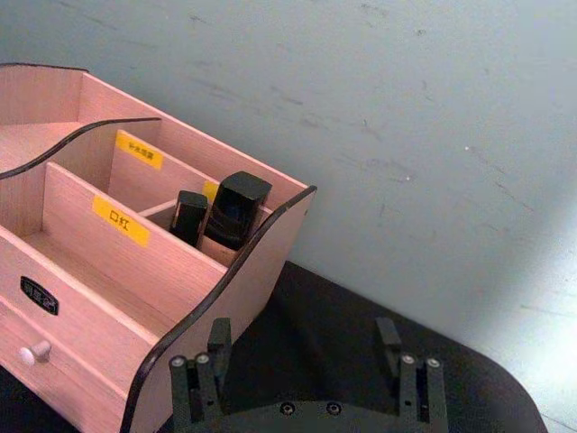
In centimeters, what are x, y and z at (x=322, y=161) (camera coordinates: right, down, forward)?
(4.0, -6.2, 40.1)

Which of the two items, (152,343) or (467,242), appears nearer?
(152,343)

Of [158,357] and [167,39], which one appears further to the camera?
[167,39]

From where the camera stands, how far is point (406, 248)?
410mm

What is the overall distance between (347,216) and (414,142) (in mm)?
110

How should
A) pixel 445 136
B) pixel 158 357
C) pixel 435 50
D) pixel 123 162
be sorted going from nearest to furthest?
pixel 158 357
pixel 123 162
pixel 435 50
pixel 445 136

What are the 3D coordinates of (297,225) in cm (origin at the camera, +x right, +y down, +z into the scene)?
(1.0, 0.8, 30.3)

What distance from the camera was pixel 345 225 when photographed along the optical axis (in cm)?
42.0

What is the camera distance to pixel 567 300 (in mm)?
382

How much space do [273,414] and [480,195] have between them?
346 millimetres

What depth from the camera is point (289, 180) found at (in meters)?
0.30

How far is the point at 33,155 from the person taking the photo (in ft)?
0.96

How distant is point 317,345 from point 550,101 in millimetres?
313

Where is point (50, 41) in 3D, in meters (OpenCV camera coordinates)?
(-0.298, -0.222, 0.444)

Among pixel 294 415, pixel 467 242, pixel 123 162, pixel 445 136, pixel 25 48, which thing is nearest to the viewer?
pixel 294 415

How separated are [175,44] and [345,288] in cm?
34.9

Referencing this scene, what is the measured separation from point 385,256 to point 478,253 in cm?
10.0

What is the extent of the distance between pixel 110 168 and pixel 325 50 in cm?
23.6

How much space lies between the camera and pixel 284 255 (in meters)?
0.32

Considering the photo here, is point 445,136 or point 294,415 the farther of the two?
point 445,136

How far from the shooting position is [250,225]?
9.31 inches

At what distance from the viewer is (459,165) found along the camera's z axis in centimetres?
36.3

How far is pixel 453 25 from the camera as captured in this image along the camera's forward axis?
12.68 inches
